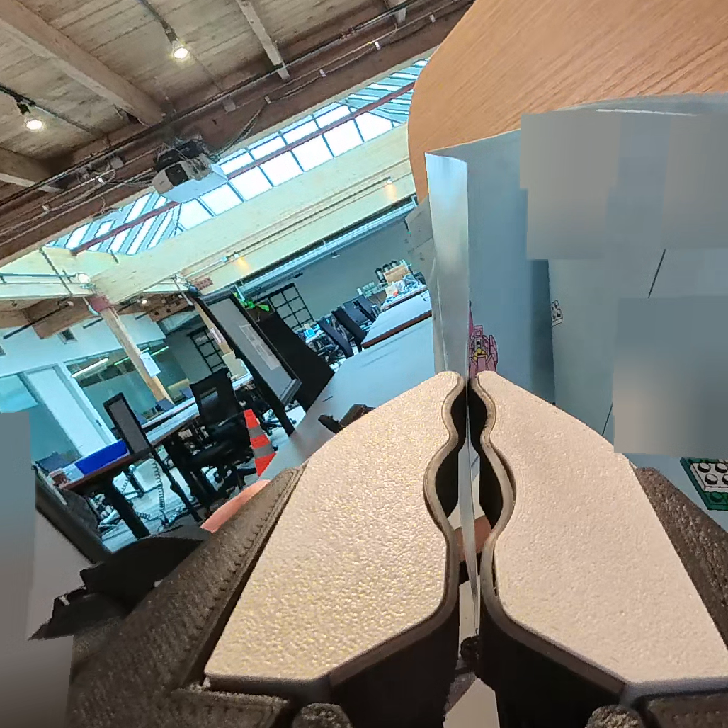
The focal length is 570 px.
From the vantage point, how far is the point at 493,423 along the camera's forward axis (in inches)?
4.00

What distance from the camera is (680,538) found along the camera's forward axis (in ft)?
0.233

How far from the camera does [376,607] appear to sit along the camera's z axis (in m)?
0.069

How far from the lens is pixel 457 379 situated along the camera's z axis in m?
0.116

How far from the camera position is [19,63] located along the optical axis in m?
4.736

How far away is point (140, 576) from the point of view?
0.639 ft

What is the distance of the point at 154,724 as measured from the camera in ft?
0.200

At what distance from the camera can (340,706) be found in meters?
0.063
